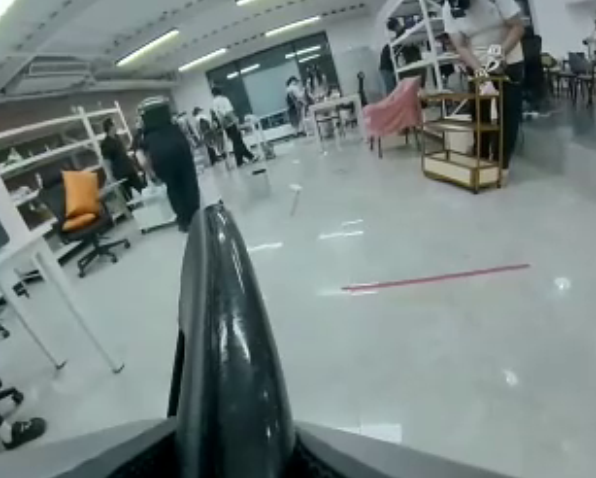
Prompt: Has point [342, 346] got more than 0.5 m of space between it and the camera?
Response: Yes

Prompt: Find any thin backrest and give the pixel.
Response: [80, 193]

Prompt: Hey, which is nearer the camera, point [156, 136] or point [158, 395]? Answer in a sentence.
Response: Point [158, 395] sits closer.

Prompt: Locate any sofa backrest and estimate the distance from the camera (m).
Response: The camera can't see the sofa backrest from here.

